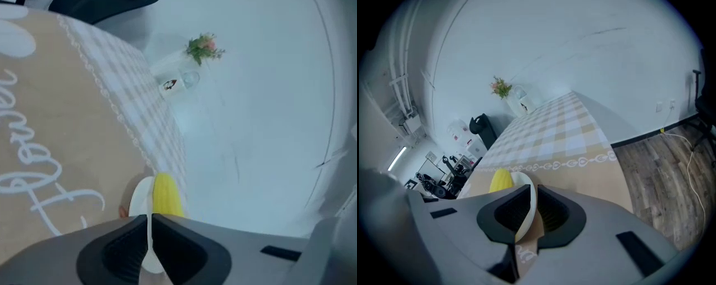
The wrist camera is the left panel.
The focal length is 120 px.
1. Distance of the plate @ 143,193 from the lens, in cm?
17.7 cm
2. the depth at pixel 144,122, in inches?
11.6 in
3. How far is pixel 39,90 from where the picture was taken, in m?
0.071 m
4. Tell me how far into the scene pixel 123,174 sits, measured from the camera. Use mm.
158 mm
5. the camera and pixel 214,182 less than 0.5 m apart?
no
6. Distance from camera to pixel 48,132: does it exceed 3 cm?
yes
